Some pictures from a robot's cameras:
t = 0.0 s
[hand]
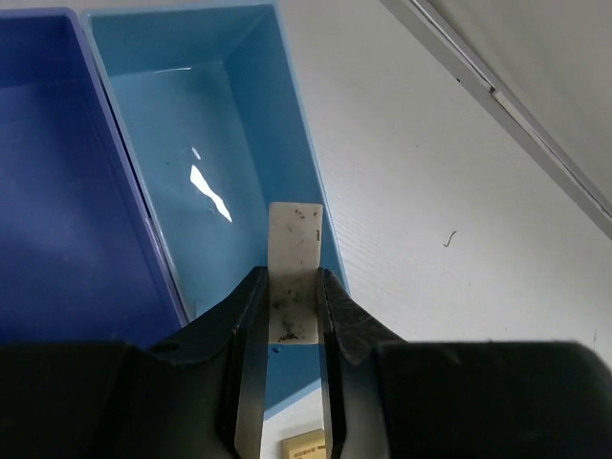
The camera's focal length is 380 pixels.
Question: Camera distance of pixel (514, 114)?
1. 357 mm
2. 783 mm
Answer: 1. 357 mm

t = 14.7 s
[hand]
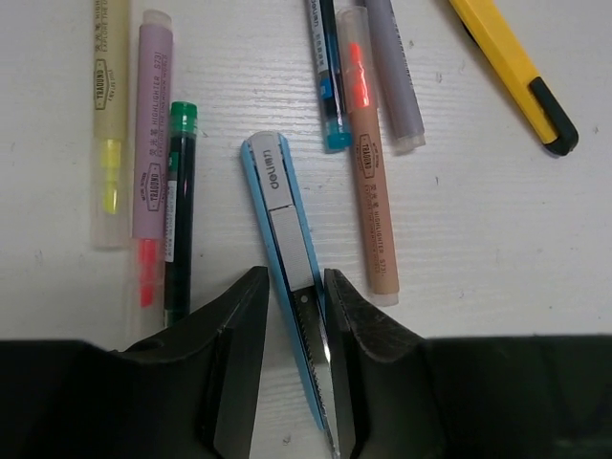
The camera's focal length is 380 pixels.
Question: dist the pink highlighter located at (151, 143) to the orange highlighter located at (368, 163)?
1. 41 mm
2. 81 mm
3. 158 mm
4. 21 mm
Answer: 2. 81 mm

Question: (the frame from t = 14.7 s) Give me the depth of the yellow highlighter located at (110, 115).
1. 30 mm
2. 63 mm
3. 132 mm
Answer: 3. 132 mm

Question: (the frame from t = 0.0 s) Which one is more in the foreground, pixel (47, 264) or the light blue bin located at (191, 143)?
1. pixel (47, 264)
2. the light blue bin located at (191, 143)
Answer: 1. pixel (47, 264)

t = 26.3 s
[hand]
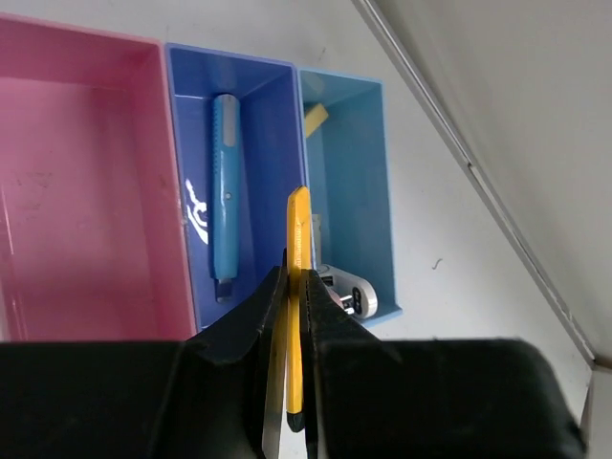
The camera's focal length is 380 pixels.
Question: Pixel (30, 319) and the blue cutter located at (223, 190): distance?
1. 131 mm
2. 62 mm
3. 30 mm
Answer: 1. 131 mm

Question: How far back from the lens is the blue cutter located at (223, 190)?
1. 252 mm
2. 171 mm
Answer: 1. 252 mm

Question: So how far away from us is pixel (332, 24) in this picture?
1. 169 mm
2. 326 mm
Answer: 2. 326 mm

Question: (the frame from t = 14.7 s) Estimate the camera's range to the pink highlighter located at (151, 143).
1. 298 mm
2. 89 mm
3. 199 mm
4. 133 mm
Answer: 4. 133 mm

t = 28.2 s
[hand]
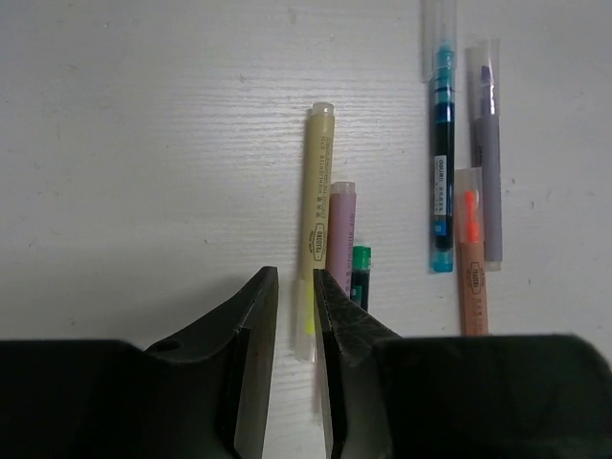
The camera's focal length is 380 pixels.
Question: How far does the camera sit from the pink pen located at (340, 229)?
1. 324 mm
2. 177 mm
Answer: 2. 177 mm

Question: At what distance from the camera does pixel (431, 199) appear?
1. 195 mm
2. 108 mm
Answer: 1. 195 mm

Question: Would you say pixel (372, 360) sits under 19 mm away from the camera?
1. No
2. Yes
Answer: 1. No

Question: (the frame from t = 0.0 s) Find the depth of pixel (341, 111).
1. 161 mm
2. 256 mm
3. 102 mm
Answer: 2. 256 mm

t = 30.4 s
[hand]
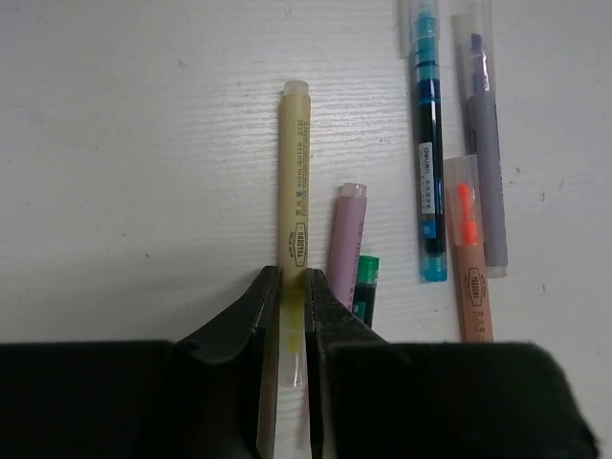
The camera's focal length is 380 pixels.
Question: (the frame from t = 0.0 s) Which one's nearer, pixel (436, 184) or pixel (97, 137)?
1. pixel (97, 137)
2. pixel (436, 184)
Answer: 1. pixel (97, 137)

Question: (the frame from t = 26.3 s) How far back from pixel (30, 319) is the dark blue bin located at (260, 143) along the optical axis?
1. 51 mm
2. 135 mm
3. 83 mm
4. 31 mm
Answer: 1. 51 mm

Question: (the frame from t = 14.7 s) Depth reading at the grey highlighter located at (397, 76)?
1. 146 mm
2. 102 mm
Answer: 1. 146 mm

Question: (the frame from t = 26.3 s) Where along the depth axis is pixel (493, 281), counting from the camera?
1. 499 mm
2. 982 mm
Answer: 1. 499 mm

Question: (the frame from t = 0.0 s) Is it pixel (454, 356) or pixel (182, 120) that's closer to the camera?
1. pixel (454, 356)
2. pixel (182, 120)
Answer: 1. pixel (454, 356)

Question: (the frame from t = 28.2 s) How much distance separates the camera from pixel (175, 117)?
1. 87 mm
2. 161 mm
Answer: 2. 161 mm

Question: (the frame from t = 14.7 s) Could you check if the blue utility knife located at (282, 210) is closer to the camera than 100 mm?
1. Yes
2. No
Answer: 2. No

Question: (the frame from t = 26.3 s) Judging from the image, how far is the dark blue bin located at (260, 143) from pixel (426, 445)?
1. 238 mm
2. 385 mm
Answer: 1. 238 mm

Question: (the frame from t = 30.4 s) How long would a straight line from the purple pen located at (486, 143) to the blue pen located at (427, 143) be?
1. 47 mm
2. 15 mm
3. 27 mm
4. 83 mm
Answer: 3. 27 mm

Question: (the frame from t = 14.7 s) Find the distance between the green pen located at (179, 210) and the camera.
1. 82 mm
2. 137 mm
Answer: 2. 137 mm

